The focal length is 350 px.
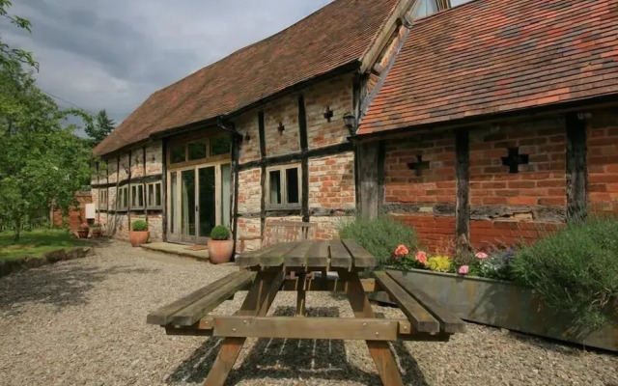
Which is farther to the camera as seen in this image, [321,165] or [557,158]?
[321,165]

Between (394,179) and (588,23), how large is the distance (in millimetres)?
3294

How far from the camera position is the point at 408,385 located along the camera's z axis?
98.0 inches

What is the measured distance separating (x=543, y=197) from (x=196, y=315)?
13.7 feet

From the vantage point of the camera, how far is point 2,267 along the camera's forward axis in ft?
21.7

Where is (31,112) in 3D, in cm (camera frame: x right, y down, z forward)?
(-576, -167, 733)

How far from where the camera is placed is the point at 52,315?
4.32 meters

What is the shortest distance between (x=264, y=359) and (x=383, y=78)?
17.2ft

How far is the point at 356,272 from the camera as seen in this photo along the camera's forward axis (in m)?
2.74

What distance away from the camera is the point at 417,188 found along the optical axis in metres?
5.24

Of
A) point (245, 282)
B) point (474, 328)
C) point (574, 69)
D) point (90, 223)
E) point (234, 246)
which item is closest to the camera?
point (245, 282)

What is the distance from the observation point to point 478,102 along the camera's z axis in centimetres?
466

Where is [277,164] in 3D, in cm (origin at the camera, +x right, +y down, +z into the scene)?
(-65, -59, 735)

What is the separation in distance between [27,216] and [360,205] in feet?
26.2

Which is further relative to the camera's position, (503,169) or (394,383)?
(503,169)

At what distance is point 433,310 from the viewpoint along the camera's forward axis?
6.75 feet

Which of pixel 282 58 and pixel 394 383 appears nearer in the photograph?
pixel 394 383

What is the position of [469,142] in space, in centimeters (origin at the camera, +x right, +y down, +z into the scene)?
(219, -69, 481)

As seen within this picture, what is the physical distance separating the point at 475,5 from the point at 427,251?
520cm

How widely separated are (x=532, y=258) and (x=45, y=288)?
681 cm

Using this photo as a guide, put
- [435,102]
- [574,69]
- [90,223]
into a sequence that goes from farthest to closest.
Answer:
[90,223]
[435,102]
[574,69]

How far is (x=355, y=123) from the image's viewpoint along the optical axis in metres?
5.82

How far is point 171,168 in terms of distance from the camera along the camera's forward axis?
10.7 metres
